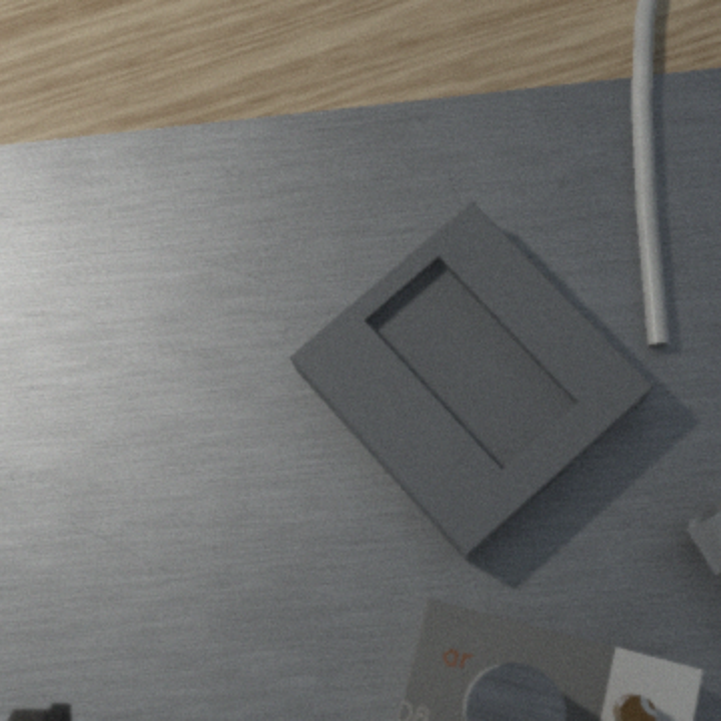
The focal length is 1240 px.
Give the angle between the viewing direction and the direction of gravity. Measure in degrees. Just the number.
15
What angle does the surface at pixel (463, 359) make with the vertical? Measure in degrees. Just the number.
90
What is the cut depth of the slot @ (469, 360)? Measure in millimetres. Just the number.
5
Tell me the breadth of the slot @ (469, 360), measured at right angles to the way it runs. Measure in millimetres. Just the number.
31
